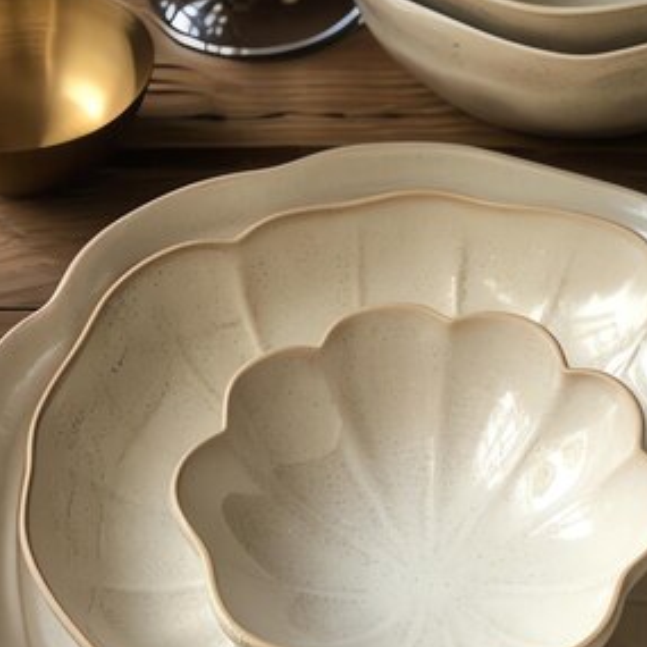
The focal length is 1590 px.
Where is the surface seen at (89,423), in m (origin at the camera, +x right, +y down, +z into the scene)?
(-0.10, 0.04, 0.70)

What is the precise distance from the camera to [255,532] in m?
0.68

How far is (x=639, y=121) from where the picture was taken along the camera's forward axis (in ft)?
2.74

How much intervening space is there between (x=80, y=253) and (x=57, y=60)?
16 cm

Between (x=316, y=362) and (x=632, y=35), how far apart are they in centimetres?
24

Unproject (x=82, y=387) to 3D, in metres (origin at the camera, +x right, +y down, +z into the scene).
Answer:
(-0.10, 0.03, 0.70)

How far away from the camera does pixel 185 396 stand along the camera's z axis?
0.72 metres

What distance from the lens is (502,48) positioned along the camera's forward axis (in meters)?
0.79

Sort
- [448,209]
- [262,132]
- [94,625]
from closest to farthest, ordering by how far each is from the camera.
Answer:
[94,625]
[448,209]
[262,132]

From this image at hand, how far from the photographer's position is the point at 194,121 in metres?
0.90

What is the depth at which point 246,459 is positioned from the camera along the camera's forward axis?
690mm

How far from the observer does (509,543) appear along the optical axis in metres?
0.67

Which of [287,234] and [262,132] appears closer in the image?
[287,234]

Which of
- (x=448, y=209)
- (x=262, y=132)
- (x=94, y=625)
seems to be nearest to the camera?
(x=94, y=625)

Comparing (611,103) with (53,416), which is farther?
(611,103)

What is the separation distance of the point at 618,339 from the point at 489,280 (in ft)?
0.23

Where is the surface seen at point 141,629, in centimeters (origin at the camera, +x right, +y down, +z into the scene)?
(-7, 12, 64)

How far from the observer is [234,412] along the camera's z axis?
69 cm

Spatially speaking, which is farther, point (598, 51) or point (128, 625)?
point (598, 51)

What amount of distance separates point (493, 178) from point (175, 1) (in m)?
0.26

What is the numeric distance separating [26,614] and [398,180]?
280mm

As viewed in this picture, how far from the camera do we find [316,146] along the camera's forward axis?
2.91ft

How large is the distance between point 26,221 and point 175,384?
17 cm
